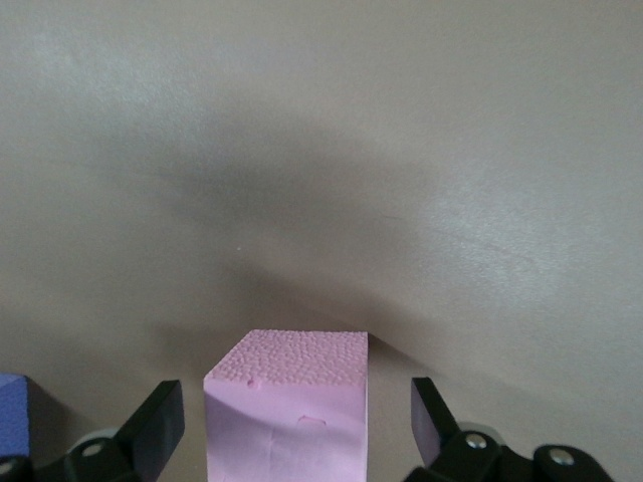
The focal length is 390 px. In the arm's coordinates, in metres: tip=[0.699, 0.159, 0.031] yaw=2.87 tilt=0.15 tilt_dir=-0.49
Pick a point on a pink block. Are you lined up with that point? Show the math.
Pink block: pixel (286, 394)
Where the gripper would land: (298, 384)
Offset right in the picture: about 0.001 m
Offset up in the picture: about 0.008 m (measured in the arm's xy plane; from this camera angle, the point appears below the landing spot)
Picture right, in the arm's axes = (cos(yaw), sin(yaw)) = (cos(2.87), sin(2.87)) = (-0.963, 0.268)
Picture up, in the arm's axes = (-sin(yaw), cos(yaw)) = (-0.268, -0.963)
Move = offset right * picture right + offset up * picture up = 0.001 * (-0.963, 0.268) + 0.008 * (-0.268, -0.963) = (-0.003, -0.007) m
Target = tip + move = (0.699, 0.159) + (-0.003, -0.007) = (0.696, 0.152) m
Length of the move = sqrt((-0.003)^2 + (-0.007)^2) = 0.008 m
Lined up (within 0.02 m)? 0.008 < 0.02, so yes
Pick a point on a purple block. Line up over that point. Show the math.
Purple block: pixel (16, 389)
Where the gripper would land: (298, 384)
Offset right in the picture: about -0.168 m
Offset up in the picture: about -0.025 m
Picture right, in the arm's axes = (cos(yaw), sin(yaw)) = (cos(2.87), sin(2.87)) = (-0.963, 0.268)
Picture up, in the arm's axes = (-sin(yaw), cos(yaw)) = (-0.268, -0.963)
Move = offset right * picture right + offset up * picture up = -0.168 * (-0.963, 0.268) + (-0.025) * (-0.268, -0.963) = (0.168, -0.021) m
Target = tip + move = (0.699, 0.159) + (0.168, -0.021) = (0.867, 0.138) m
Length of the move = sqrt(0.168^2 + (-0.021)^2) = 0.169 m
Lined up to begin with (within 0.02 m)? 0.169 >= 0.02, so no
